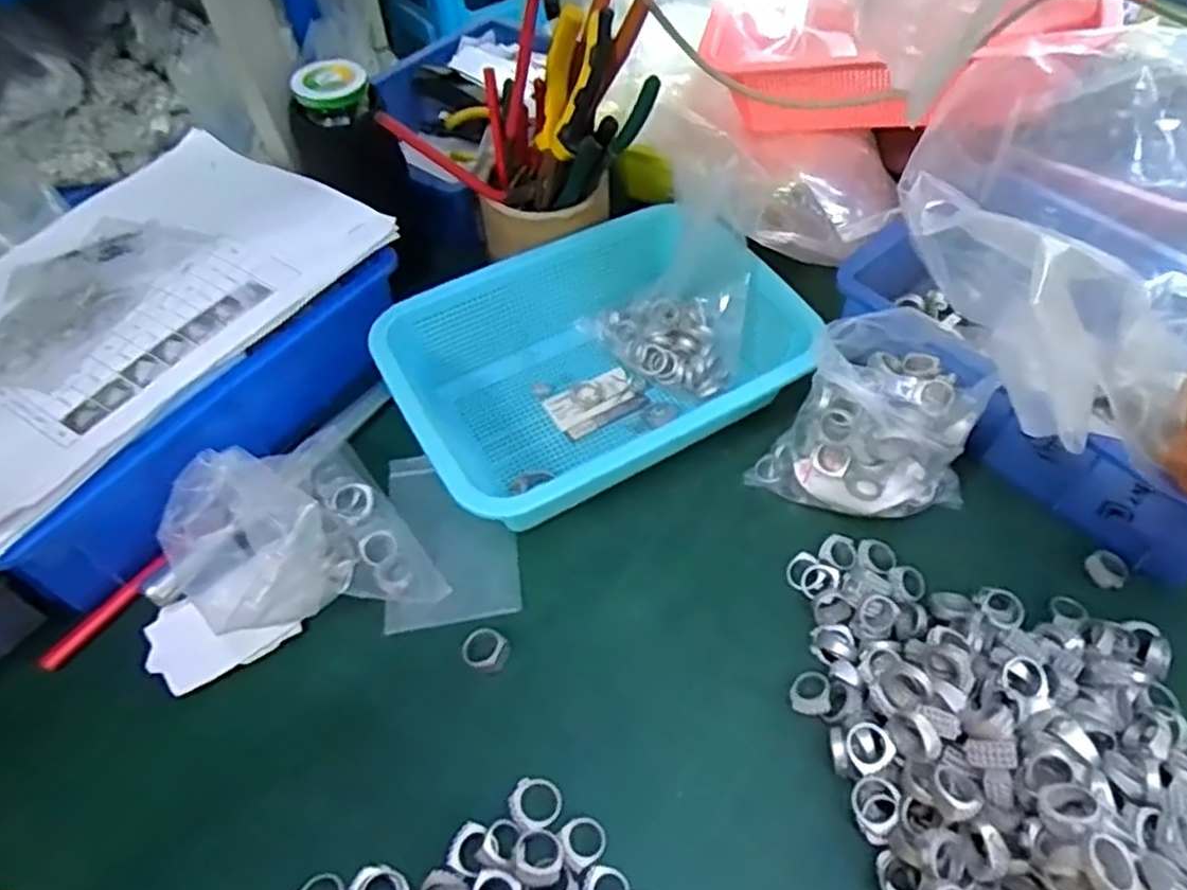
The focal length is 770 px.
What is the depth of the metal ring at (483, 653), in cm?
44.3
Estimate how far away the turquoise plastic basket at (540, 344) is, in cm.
54.2
